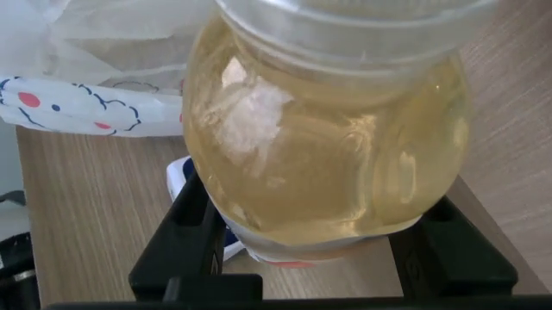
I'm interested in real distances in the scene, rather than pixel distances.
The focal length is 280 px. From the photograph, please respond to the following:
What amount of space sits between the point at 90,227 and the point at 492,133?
416mm

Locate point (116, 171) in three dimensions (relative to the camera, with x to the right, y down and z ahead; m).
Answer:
(-0.154, 0.019, 0.271)

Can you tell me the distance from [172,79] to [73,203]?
7.79 inches

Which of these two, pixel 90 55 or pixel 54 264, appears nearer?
pixel 54 264

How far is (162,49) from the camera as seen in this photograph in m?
0.377

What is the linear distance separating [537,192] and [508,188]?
2.5 centimetres

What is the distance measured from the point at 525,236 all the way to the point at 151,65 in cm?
49.4

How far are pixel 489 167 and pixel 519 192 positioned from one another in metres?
0.037

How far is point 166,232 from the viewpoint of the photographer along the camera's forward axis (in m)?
0.080

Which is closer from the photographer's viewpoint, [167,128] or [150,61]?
[167,128]

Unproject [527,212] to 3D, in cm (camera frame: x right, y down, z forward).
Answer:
(27.4, 6.5, 30.4)

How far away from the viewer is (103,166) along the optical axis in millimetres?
271

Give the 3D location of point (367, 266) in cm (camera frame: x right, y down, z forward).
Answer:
(9.5, 11.7, 28.9)

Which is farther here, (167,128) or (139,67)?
(139,67)

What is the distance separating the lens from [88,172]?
265 millimetres

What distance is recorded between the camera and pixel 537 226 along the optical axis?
300mm

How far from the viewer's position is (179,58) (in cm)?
38.4

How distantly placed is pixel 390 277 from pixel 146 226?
24.6 cm

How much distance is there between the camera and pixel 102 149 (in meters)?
0.279

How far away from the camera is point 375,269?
0.951 ft

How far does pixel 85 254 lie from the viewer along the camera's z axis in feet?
0.763
